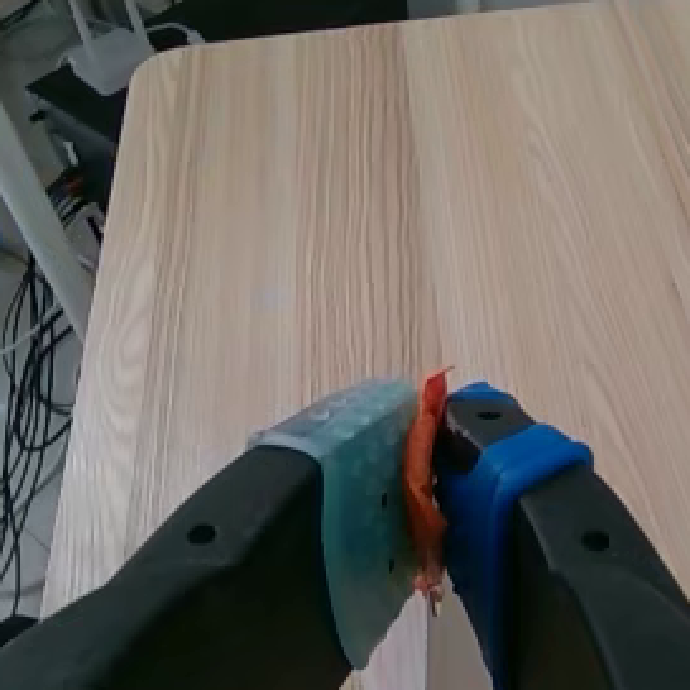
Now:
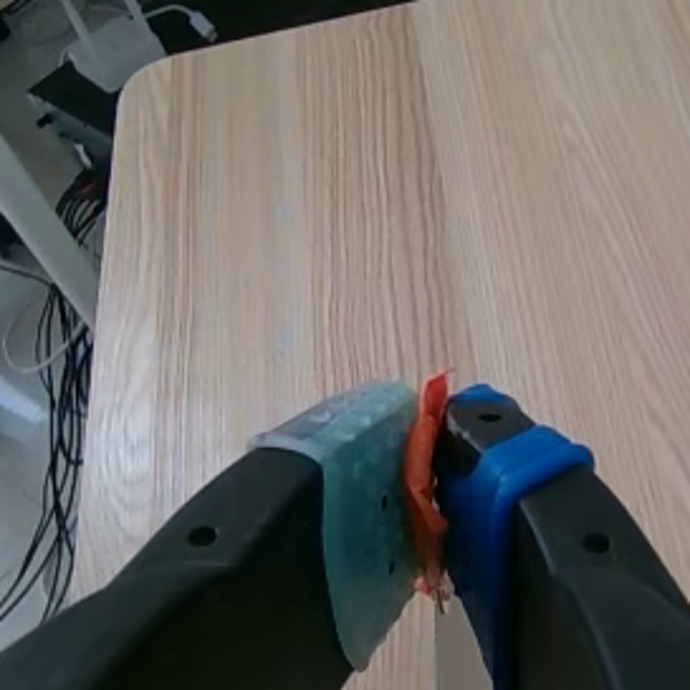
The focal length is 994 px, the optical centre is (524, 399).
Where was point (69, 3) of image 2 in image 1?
[77, 8]
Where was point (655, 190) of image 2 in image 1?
[604, 189]
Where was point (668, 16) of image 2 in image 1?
[625, 52]
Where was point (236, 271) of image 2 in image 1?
[231, 227]
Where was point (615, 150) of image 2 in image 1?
[571, 154]
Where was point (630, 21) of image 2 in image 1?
[592, 53]
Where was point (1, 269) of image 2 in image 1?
out of view
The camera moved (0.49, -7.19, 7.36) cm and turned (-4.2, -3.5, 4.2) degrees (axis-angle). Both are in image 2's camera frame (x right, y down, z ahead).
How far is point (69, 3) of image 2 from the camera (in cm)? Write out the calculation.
Same point in image 1: (77, 8)
Lens distortion: small
Corrected for the turn = (77, 8) rotated by (4.2, 3.5, -4.2) degrees = (106, -35)
Disparity in y = -35 − 3 = -38 px
Pixels from centre = -35 − 399 = -434 px
Depth = (focal length × move down − pixels from centre × move ahead) ÷ disparity = (994 × (-7.19) − (-434) × 7.36) ÷ (-38) = (-7146.86 − (-3194.24)) ÷ (-38) = -3952.62 ÷ (-38) = 104.0 cm
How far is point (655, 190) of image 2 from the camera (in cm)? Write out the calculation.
Same point in image 1: (604, 189)
Lens distortion: small
Corrected for the turn = (604, 189) rotated by (4.2, 3.5, -4.2) degrees = (649, 102)
Disparity in y = 102 − 190 = -88 px
Pixels from centre = 102 − 399 = -297 px
Depth = (focal length × move down − pixels from centre × move ahead) ÷ disparity = (994 × (-7.19) − (-297) × 7.36) ÷ (-88) = (-7146.86 − (-2185.92)) ÷ (-88) = -4960.94 ÷ (-88) = 56.4 cm
